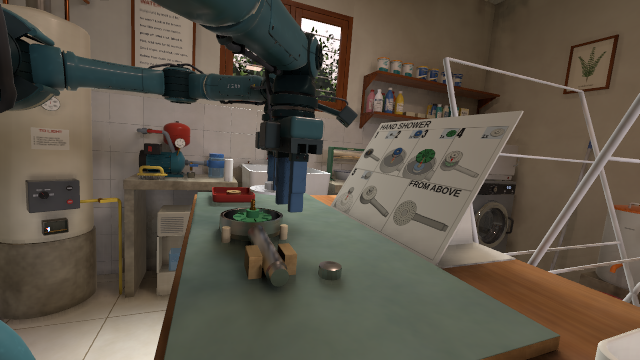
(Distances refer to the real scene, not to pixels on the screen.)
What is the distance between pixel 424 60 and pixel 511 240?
2.015 m

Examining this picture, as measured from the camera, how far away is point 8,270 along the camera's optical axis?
1470 mm

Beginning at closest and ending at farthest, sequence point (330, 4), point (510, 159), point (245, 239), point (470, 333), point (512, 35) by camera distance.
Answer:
1. point (470, 333)
2. point (245, 239)
3. point (330, 4)
4. point (510, 159)
5. point (512, 35)

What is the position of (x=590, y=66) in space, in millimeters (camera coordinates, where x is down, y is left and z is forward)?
(-919, -2191, 2273)

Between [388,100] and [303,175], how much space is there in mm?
2302

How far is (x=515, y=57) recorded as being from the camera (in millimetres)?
2842

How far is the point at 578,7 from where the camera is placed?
2.364 m

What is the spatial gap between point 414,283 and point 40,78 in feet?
2.498

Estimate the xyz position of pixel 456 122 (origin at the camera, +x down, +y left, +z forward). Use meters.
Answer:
(-0.120, -0.286, 0.587)

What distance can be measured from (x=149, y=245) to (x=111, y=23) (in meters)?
1.567

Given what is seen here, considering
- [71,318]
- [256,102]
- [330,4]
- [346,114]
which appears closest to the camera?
[346,114]

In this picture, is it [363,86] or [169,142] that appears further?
[363,86]

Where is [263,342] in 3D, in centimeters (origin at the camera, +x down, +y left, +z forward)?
(13.5, 4.7, 23.3)

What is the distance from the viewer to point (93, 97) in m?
1.888

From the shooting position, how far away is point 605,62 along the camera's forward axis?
7.175 ft

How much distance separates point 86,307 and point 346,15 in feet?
9.309

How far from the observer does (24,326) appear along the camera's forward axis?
1.461m

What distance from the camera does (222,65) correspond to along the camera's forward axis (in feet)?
7.064

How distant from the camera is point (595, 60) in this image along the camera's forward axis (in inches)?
88.35

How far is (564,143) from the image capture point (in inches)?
95.75

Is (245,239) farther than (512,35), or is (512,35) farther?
(512,35)

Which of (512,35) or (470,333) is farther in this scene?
(512,35)

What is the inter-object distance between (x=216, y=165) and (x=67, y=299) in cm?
113.7
